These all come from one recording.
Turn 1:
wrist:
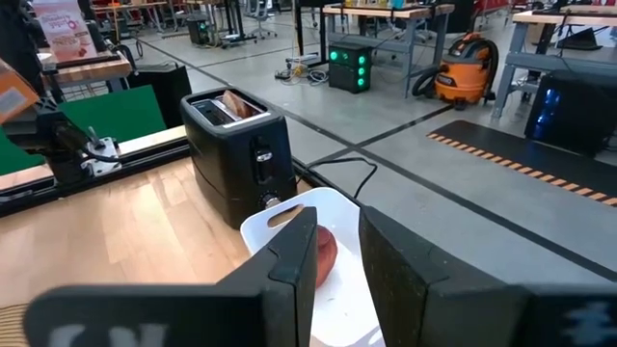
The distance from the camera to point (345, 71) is 3.5 meters.
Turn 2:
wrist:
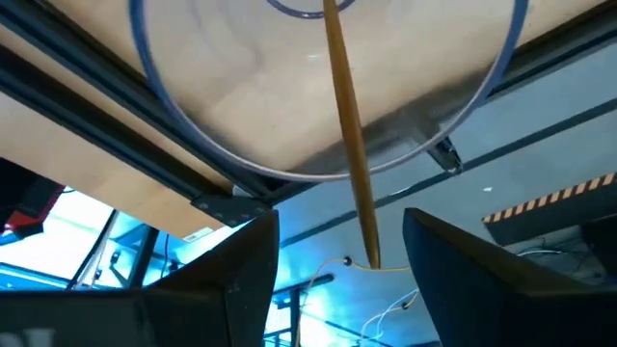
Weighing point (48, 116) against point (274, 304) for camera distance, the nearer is point (48, 116).
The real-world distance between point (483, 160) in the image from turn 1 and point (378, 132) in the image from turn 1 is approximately 0.8 meters.
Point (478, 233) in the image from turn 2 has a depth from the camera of 2.1 meters.
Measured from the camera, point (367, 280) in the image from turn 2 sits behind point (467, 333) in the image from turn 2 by 2.5 meters.
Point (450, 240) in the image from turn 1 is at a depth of 1.6 meters.
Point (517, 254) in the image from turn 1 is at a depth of 1.5 meters.
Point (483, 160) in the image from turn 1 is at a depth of 2.2 meters.
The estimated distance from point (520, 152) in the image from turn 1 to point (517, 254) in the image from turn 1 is 1.1 meters.
